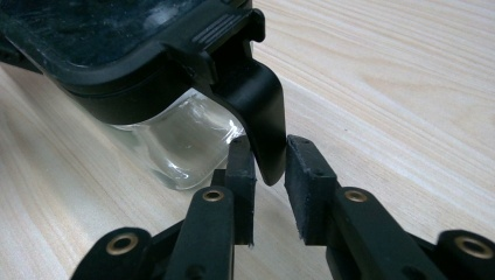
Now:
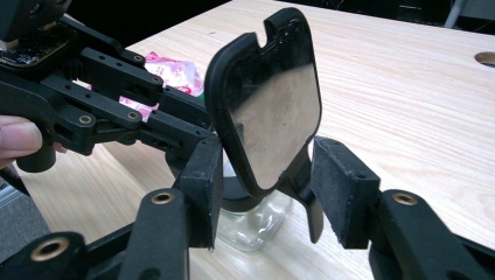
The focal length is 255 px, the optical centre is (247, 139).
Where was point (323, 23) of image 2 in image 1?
out of view
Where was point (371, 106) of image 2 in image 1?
[362, 0]
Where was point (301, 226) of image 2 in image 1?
hidden
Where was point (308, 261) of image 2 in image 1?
hidden
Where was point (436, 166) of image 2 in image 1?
[439, 78]
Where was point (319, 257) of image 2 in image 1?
[259, 198]
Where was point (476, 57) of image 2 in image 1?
out of view
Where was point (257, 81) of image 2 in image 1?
out of view
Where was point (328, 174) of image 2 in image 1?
on the gripper
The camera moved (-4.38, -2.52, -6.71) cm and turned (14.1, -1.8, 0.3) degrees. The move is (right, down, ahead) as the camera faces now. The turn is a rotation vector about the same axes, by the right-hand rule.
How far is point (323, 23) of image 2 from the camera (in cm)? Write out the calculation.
Match in image 1: out of view, so can't triangulate
Depth by eye: about 49.4 cm
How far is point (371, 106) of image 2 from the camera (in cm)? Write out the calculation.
Match in image 1: (362, 0)
Lens distortion: small
Corrected for the turn = (362, 0) rotated by (-14.1, 1.8, -0.3) degrees = (360, 71)
Shift in y = 71 - 106 = -35 px
Pixels from centre = 71 - 139 = -68 px
Depth = (focal length * move down - pixels from centre * move ahead) / shift = (255 * (-2.52) - (-68) * (-6.71)) / (-35) = (-642.6 - 456.28) / (-35) = -1098.88 / (-35) = 31.4 cm
